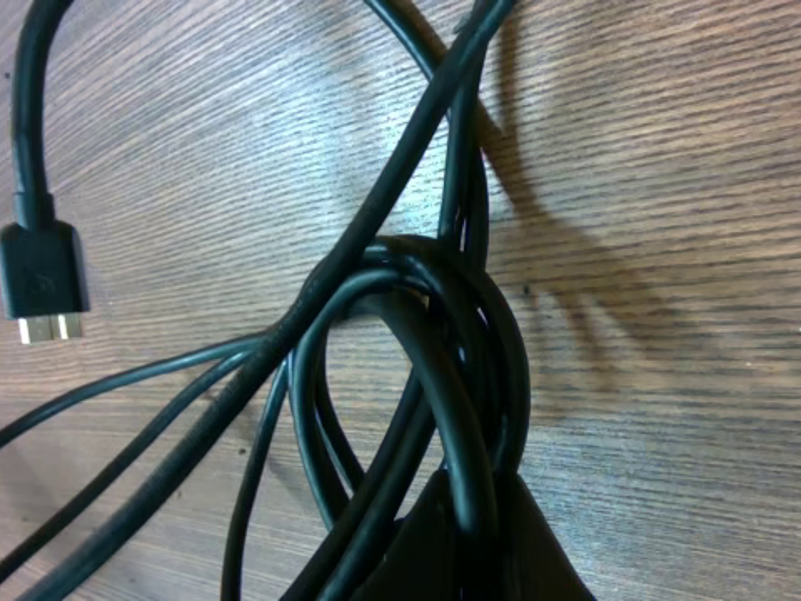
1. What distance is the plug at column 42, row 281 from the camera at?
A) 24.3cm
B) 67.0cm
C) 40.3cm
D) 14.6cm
D
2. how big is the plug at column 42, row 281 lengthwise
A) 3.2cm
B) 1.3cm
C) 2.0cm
A
